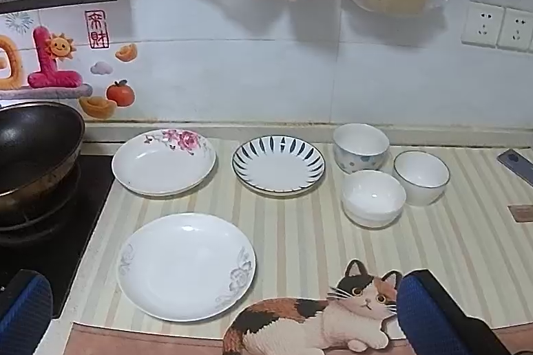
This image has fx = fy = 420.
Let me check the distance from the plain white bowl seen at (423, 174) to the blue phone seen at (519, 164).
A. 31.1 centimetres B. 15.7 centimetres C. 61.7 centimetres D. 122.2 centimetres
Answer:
A.
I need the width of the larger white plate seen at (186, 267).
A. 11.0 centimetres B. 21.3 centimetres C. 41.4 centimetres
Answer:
B.
